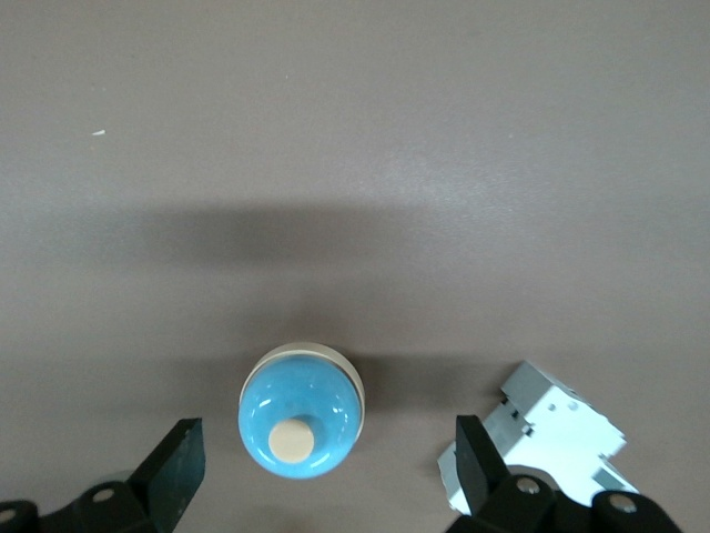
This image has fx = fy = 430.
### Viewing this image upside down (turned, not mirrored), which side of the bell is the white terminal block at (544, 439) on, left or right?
left

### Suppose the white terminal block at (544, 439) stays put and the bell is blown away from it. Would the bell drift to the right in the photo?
no

